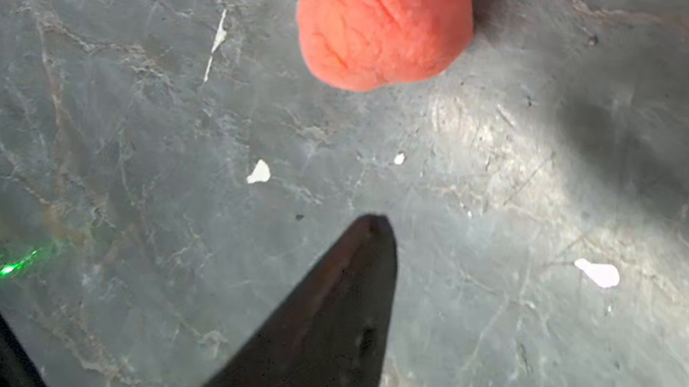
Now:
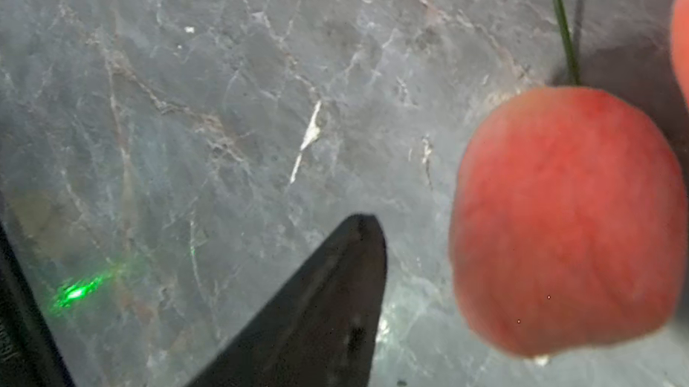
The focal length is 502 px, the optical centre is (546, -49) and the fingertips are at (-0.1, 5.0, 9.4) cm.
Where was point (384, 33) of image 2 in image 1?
out of view
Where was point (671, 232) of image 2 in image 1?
out of view
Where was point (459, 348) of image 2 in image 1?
[341, 171]
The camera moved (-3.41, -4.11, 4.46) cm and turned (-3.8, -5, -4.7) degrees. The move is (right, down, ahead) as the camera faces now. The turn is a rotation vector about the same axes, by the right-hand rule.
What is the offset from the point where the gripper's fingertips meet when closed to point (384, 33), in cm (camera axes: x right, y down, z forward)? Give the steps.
Same point in image 1: out of view, so can't triangulate
Depth ≈ 13.2 cm
Right of the camera ≈ -4.2 cm
Down from the camera ≈ 2.0 cm
From the fingertips = (right, down, depth) − fingertips = (-4.2, 2.0, 13.2) − (-0.1, 5.0, 9.4) = (-4.1, -3.0, 3.8) cm
Between the fingers? no
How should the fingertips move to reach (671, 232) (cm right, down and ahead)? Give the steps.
Same point in image 1: out of view, so can't triangulate
Depth ≈ 7.8 cm
Right of the camera ≈ 2.0 cm
Down from the camera ≈ 4.1 cm
From the fingertips = (right, down, depth) − fingertips = (2.0, 4.1, 7.8) − (-0.1, 5.0, 9.4) = (2.1, -0.9, -1.6) cm
Between the fingers? maybe
